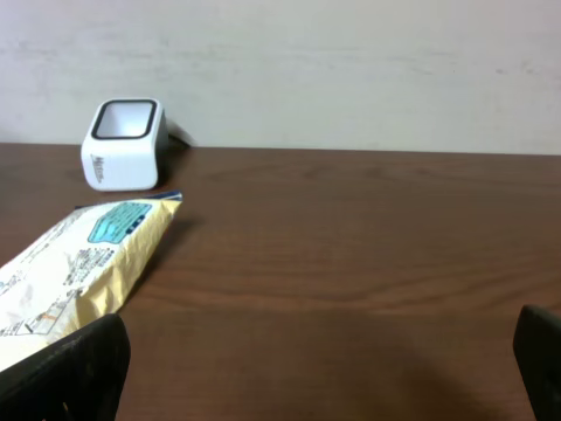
Is the distance from the camera to the point at (185, 319) greater than the distance to the point at (506, 157)? Return JSON.
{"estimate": false}
Quick one: the point at (129, 274) or the point at (73, 42), which is farther out from the camera? Return JSON.
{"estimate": "point at (73, 42)"}
Looking at this photo, what's the depth of the point at (149, 275)? Give it in centimeters. Return JSON.
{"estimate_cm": 36.4}
Distance of the point at (41, 131) from the lens? Give it in centimeters. Return JSON.
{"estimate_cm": 63.5}
How far is it from the point at (41, 131) over to the point at (149, 275)? Give it in centimeters. Return JSON.
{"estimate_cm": 41.7}
Depth estimate for the point at (297, 270), please. Give it in centimeters. Return JSON.
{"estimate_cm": 36.1}
